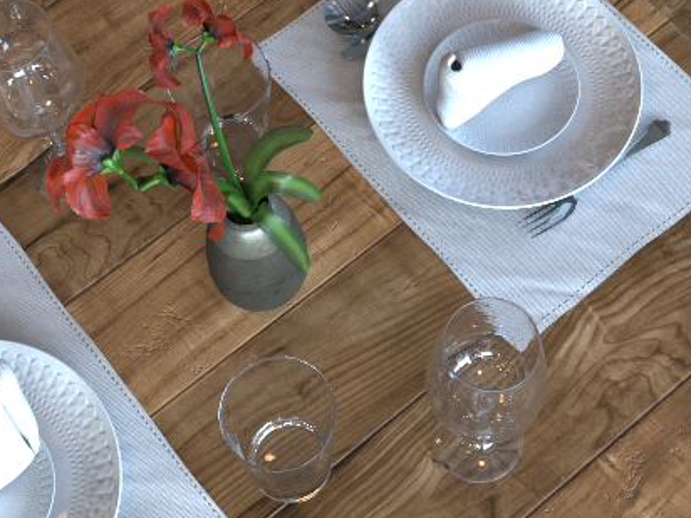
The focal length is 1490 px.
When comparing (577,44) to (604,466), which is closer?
(604,466)

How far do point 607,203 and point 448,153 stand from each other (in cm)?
14

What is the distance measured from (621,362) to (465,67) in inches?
10.2

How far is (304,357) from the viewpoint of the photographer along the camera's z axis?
117 centimetres

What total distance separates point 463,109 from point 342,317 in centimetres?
19

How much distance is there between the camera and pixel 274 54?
127 centimetres

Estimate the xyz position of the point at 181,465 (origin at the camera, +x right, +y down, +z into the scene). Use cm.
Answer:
(-12, 15, 114)

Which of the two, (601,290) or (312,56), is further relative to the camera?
(312,56)

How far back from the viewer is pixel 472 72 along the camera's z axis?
112 centimetres

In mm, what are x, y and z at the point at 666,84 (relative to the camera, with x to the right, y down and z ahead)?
(271, -147, 1248)

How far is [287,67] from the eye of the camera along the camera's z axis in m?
1.27

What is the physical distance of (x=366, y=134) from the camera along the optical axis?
4.07 feet

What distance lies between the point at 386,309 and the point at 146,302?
0.19 metres

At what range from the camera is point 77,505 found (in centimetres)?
113

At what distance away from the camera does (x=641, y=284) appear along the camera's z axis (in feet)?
3.88

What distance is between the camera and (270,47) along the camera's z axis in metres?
1.28

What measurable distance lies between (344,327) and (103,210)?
30 cm

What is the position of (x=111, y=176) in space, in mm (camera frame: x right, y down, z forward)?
(-195, -69, 1236)

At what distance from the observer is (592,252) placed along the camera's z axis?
1.19m

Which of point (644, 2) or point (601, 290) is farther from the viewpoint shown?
point (644, 2)

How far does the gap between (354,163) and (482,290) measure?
6.0 inches
